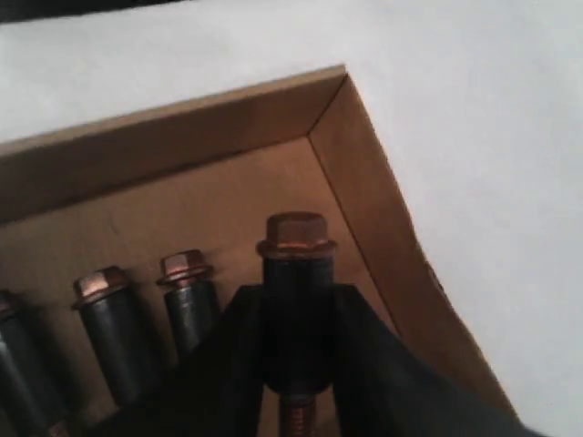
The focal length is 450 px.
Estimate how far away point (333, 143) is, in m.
0.182
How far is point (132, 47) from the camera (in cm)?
18.8
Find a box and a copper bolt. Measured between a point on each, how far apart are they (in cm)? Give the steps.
Box: pixel (130, 190), depth ≈ 17.0 cm
Copper bolt: pixel (296, 234), depth ≈ 10.5 cm
Gap in the image plane ≈ 6.3 cm
Depth gap = 17.0 − 10.5 = 6.5 cm
Total distance = √(gap in the image plane² + depth gap²) = √(6.3² + 6.5²) = 9.1 cm
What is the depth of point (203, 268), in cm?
15.9
